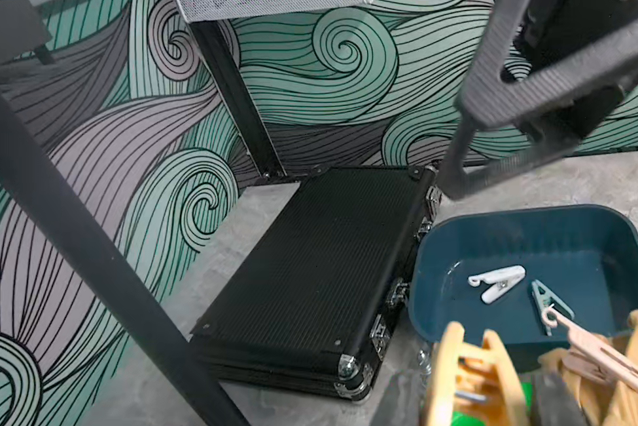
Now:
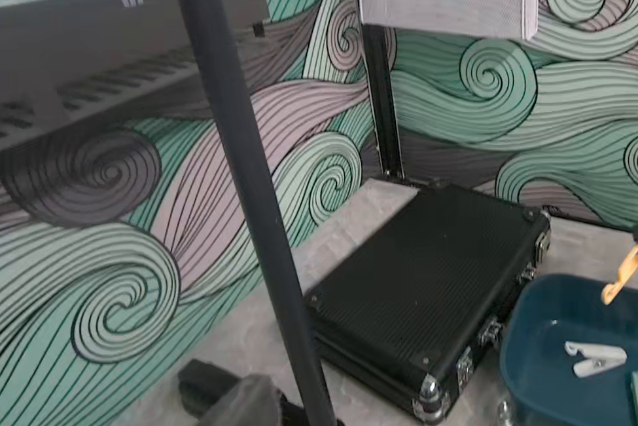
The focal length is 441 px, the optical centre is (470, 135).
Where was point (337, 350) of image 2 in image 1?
[247, 368]
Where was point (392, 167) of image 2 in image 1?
[270, 168]
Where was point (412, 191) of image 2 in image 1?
[294, 186]
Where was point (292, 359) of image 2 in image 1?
[189, 398]
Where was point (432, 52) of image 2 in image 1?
[280, 37]
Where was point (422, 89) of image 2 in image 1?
[279, 79]
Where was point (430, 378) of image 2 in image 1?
[345, 357]
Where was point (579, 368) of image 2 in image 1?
[486, 296]
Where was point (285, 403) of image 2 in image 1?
out of view
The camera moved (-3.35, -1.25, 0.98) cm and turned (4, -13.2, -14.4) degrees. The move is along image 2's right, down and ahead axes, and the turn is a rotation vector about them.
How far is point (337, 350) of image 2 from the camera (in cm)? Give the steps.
Same point in image 1: (247, 368)
Lens distortion: small, but non-square pixels can throw off triangulation
Estimated depth ~ 47.3 cm
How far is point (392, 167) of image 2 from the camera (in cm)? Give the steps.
Same point in image 1: (270, 168)
Lens distortion: small
Corrected for the turn = (270, 168) rotated by (-4, 13.2, 14.4) degrees = (376, 160)
Parallax in x = 376 - 392 = -16 px
Pixels from centre = 376 - 470 = -94 px
Depth = (focal length * move right - pixels from centre * move ahead) / parallax = (441 * (-3.35) - (-94) * 0.98) / (-16) = (-1477.35 - (-92.12)) / (-16) = -1385.23 / (-16) = 86.6 cm
